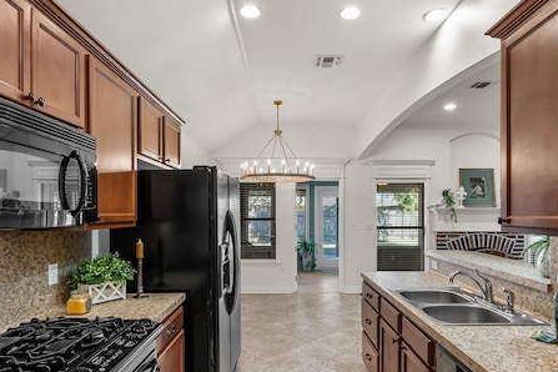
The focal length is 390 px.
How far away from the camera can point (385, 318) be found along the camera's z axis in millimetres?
2628

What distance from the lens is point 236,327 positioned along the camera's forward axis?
3318 mm

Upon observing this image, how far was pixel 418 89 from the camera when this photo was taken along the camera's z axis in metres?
3.58

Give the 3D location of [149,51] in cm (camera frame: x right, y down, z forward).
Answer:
(-93, -96, 286)

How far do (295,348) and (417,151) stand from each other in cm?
402

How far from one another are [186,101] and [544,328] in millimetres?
3625

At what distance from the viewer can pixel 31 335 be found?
1.71 m

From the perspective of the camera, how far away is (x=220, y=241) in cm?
274

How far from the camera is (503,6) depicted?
2.18 metres

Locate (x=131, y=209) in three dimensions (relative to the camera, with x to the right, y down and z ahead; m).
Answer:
(-0.94, 0.15, 2.51)

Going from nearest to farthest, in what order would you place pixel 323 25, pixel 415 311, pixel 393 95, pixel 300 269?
pixel 415 311 → pixel 323 25 → pixel 393 95 → pixel 300 269

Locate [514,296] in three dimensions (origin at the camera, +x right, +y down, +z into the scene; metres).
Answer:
(1.38, 0.65, 2.18)

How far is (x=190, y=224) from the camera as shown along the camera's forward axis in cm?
268

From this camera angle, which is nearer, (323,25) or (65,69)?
(65,69)

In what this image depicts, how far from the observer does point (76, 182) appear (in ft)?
5.61

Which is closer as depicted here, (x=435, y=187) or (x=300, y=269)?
(x=435, y=187)

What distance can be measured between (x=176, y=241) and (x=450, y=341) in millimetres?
1824

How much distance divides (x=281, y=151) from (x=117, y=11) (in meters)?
4.72

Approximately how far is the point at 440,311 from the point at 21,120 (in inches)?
95.2

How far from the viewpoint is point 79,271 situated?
2.43m

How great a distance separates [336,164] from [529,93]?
17.2 feet

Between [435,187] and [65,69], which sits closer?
[65,69]

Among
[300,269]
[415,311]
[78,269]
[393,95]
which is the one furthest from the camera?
[300,269]
